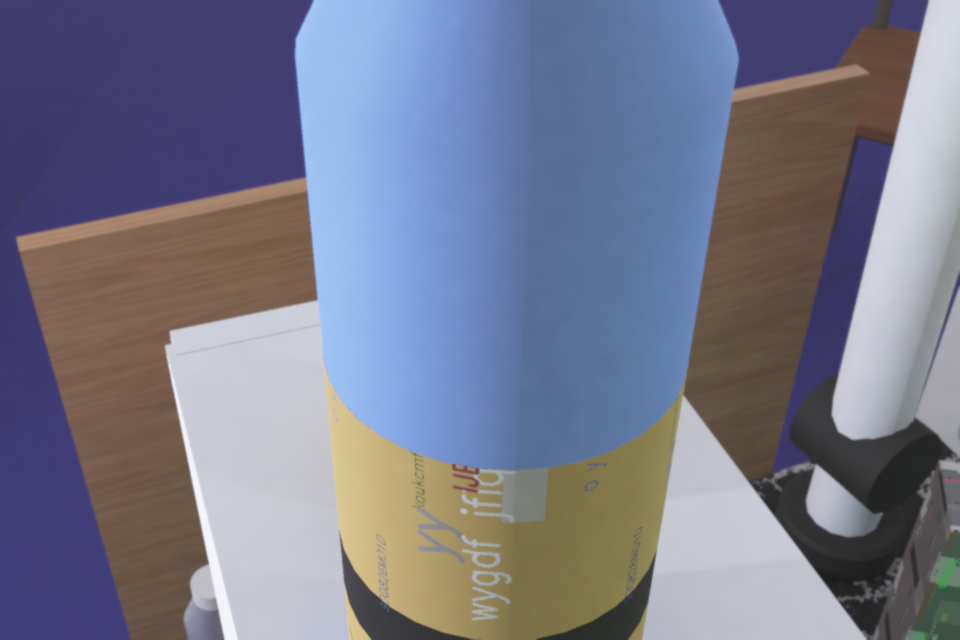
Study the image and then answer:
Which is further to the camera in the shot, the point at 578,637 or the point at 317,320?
the point at 317,320

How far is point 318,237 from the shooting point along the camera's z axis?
240 millimetres

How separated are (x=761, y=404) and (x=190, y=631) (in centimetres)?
75.0

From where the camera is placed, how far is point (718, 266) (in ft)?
3.79

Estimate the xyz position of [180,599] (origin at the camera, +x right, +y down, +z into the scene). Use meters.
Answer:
(-0.292, 0.272, 1.121)

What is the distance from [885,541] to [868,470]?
4.12 inches

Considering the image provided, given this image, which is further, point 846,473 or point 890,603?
point 846,473

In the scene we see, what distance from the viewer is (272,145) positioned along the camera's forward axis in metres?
2.73

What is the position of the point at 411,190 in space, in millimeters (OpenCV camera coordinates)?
(-12, -23, 207)

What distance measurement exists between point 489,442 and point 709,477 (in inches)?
9.34

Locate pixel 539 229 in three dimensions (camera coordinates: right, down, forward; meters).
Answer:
(0.011, -0.016, 0.207)

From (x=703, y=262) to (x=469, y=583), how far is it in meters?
0.09

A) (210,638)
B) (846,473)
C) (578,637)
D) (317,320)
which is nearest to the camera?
(578,637)

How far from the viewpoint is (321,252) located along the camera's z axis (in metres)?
0.24

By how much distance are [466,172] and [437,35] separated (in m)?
0.02

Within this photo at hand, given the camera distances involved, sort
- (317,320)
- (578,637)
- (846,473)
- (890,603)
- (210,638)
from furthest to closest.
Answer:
1. (846,473)
2. (210,638)
3. (890,603)
4. (317,320)
5. (578,637)

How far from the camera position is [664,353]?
0.799 feet

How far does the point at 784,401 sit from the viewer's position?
1.34m

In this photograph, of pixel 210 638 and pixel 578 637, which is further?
pixel 210 638

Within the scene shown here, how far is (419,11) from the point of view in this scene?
19.6 centimetres

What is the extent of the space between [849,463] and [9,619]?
1.28m

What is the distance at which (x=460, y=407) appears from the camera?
23.5 cm

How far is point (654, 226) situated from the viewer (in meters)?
0.22
